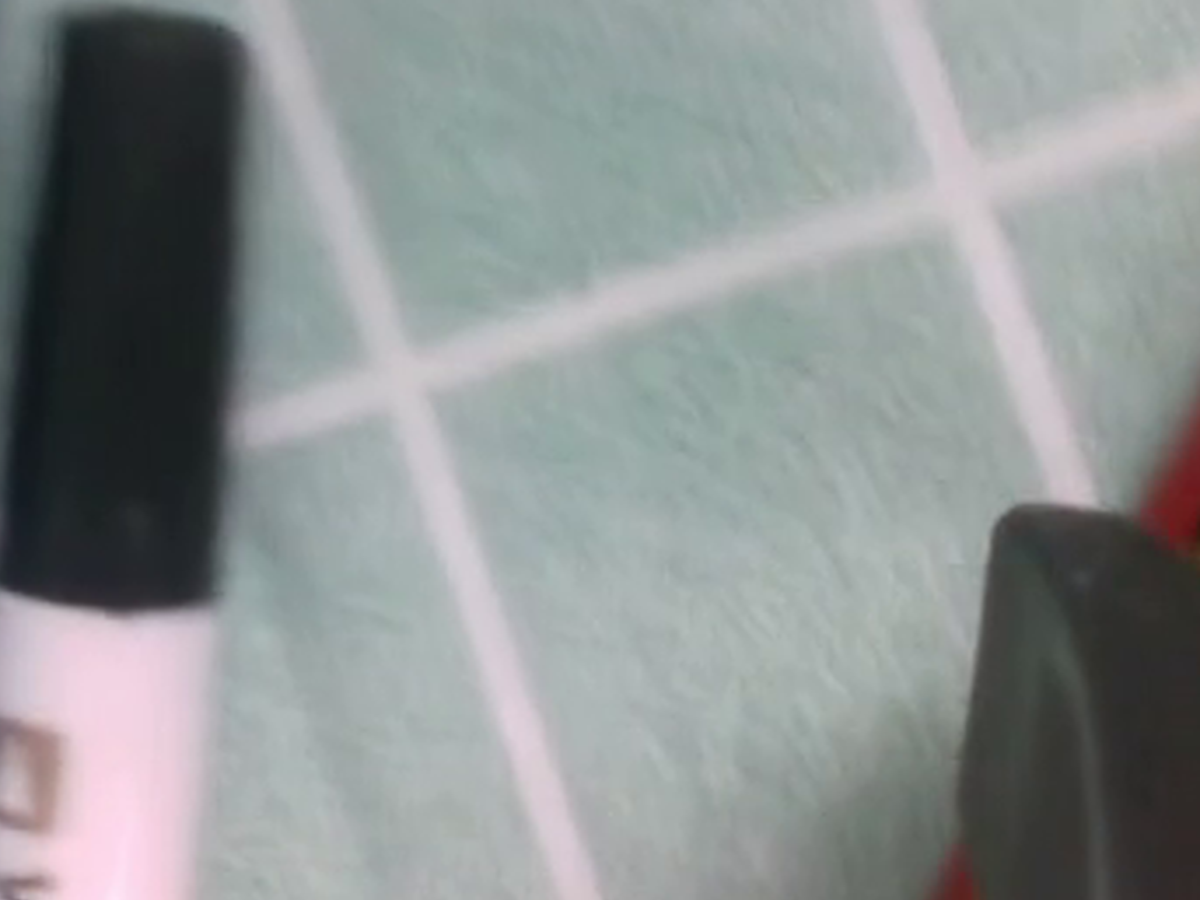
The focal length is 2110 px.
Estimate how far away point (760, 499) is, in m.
0.144
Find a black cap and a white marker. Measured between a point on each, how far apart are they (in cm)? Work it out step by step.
Black cap: at (131, 271), depth ≈ 13.8 cm
White marker: at (99, 611), depth ≈ 13.8 cm
Gap across the image ≈ 2.2 cm
Depth gap = 13.8 − 13.8 = 0.0 cm
Total distance = √(gap across the image² + depth gap²) = √(2.2² + 0.0²) = 2.2 cm
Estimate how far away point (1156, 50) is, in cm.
13.8
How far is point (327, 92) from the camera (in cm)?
14.7
